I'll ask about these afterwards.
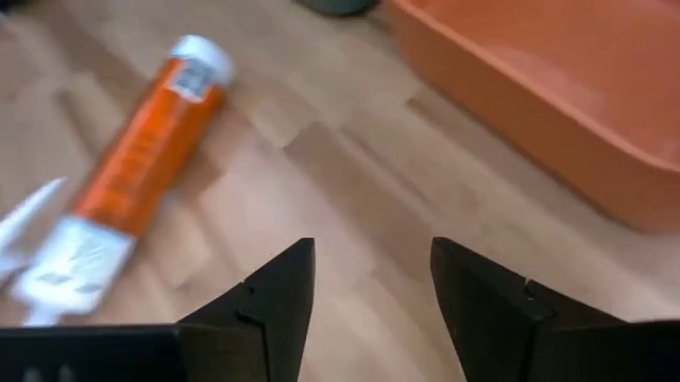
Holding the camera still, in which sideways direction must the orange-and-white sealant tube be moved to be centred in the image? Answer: right
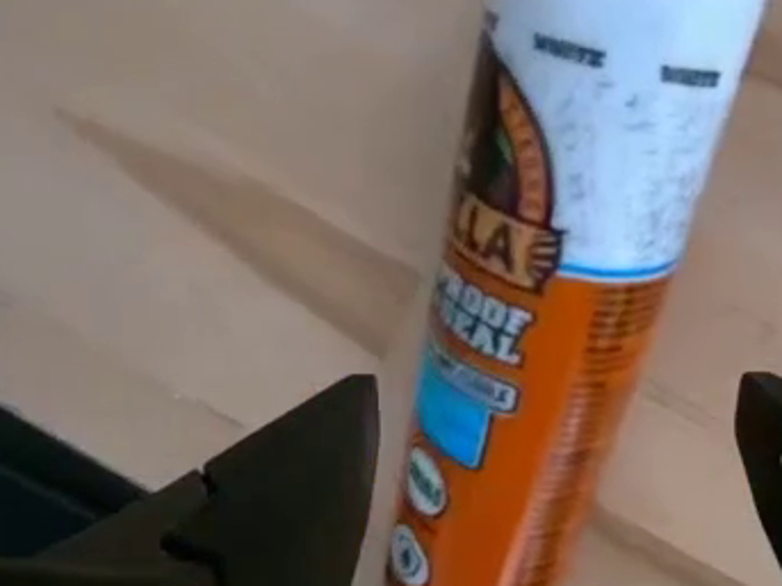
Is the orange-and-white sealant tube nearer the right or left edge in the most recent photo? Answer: right
